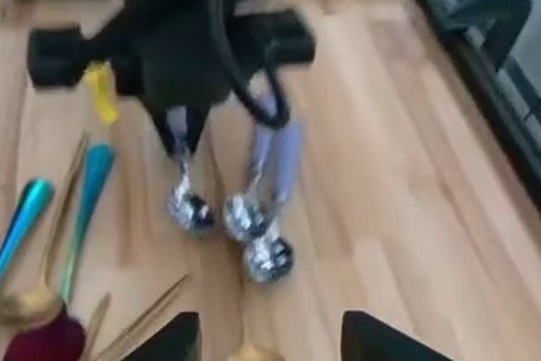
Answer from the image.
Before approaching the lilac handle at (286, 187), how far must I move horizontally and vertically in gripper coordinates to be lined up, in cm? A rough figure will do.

3 centimetres to the right, 5 centimetres down

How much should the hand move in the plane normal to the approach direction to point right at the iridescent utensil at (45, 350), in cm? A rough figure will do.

11 centimetres to the left, 10 centimetres down

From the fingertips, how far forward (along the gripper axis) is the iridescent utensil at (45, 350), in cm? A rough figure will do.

about 15 centimetres

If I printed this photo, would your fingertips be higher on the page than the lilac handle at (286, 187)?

no

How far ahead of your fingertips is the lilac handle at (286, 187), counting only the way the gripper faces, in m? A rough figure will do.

about 0.29 metres

